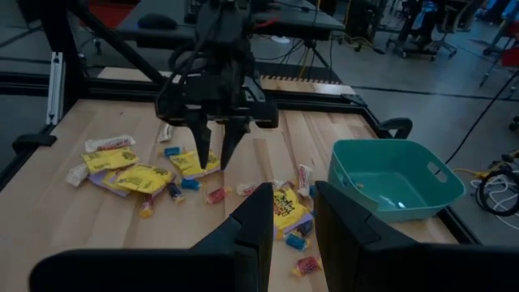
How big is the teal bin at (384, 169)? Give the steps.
Actual size ≈ 21.8 cm
Opposite edges: (328, 180), (459, 180)
Apparent size = 459 − 328 = 131 px
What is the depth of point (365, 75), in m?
3.367
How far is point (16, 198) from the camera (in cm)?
38.6
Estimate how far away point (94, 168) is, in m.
0.425
